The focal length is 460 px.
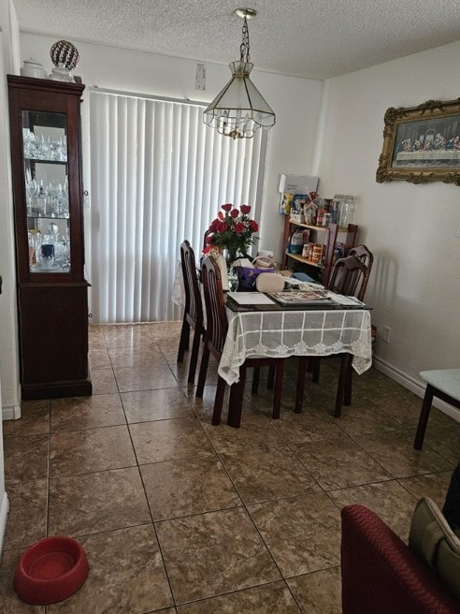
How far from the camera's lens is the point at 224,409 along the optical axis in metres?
3.16

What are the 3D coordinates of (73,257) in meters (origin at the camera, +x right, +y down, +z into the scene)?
(-1.00, -0.32, 2.96)

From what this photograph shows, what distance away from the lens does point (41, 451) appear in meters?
2.53

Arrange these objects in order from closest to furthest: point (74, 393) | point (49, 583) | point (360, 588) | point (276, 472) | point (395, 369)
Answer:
point (360, 588) → point (49, 583) → point (276, 472) → point (74, 393) → point (395, 369)

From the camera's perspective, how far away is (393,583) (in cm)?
107

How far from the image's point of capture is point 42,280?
115 inches

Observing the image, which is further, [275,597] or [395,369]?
[395,369]

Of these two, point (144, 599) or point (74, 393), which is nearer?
point (144, 599)

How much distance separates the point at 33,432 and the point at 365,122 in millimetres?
3589

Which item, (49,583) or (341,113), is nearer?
(49,583)

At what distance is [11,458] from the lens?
2.46m

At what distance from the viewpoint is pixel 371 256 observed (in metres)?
3.66

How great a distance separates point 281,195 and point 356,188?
0.89m

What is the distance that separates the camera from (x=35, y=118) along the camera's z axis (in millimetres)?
2726

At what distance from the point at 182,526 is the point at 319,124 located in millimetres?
4110

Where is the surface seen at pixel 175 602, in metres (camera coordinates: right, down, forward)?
(-0.20, 1.08, 1.70)

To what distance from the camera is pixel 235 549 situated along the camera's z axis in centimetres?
195

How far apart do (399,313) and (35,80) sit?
3.01 metres

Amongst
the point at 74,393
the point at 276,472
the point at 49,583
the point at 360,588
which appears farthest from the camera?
the point at 74,393

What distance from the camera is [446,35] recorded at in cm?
299

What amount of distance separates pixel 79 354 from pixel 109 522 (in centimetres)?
131

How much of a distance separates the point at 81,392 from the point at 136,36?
278cm

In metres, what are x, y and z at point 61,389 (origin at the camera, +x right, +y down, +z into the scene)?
(-1.12, 0.55, 3.09)
